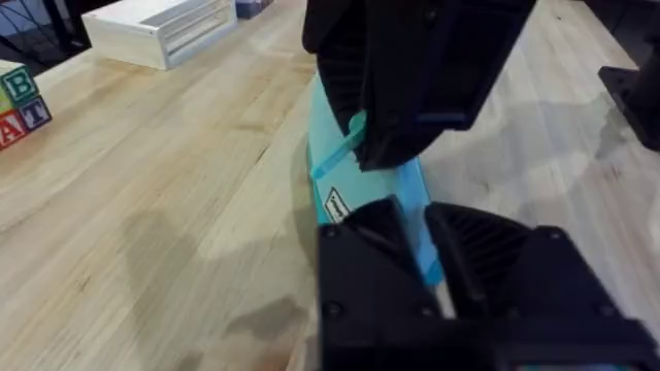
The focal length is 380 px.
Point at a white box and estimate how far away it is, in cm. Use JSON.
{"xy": [147, 32], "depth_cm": 47.9}
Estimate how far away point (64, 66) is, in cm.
51.9
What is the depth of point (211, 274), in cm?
26.1
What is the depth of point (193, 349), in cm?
21.8
